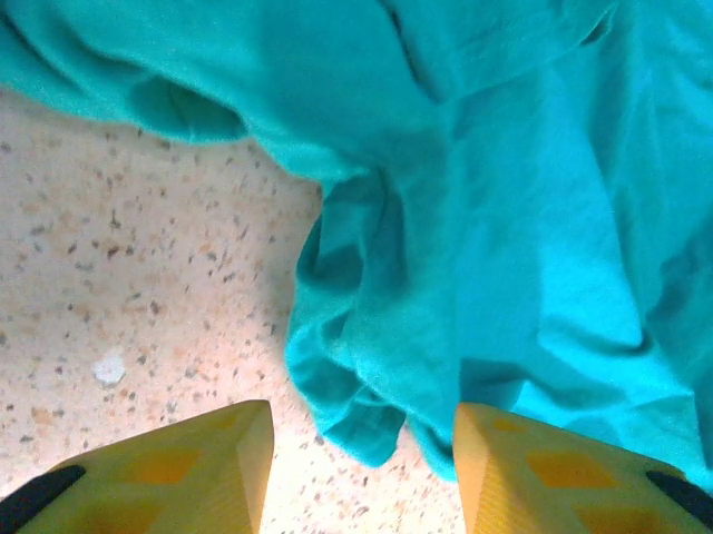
From the point at (281,266), how far is the point at (539,190)?
(A) 2.4 in (B) 4.2 in
=> (B) 4.2 in
Find the difference in distance from the camera, the point at (642,314) versus the point at (345,314).
(A) 4.5 in (B) 2.6 in
=> (A) 4.5 in
how far away is the point at (29,147) from the camera in this shot
(A) 8.6 in (B) 4.0 in (C) 1.9 in
=> (B) 4.0 in
Quick one: depth of the point at (539,190)?
(A) 14.5 in (B) 6.7 in
=> (B) 6.7 in
Farther one, the point at (143,354) or the point at (100,82)?
(A) the point at (100,82) (B) the point at (143,354)
=> (B) the point at (143,354)
